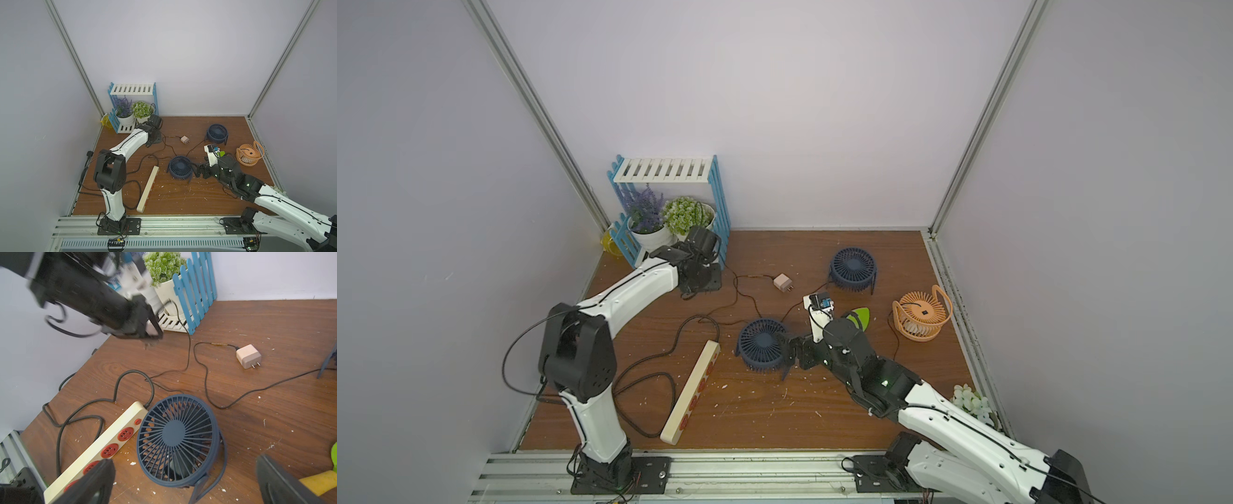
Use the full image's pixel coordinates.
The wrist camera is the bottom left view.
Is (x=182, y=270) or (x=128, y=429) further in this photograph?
(x=182, y=270)

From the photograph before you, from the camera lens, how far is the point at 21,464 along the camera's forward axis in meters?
0.435

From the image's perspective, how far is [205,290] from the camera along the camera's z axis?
52.1 cm

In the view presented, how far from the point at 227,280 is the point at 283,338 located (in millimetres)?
287

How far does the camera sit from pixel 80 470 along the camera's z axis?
30.8 cm

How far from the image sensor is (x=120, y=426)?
328 mm

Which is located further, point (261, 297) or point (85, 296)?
point (261, 297)

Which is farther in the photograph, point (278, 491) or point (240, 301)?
point (240, 301)

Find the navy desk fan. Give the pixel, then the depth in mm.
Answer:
(177, 432), 214 mm

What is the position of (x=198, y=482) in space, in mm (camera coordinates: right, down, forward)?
(38, 122, 179)

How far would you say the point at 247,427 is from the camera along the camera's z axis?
0.882ft

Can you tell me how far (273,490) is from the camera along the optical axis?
74mm

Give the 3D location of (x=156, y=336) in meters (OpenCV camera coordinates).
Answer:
(-0.025, -0.089, 0.343)

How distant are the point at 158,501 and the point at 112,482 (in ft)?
0.715

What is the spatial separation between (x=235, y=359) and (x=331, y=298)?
1.016 feet

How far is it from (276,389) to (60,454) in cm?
56.2

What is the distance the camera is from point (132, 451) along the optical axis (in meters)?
0.337

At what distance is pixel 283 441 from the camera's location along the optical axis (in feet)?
0.769
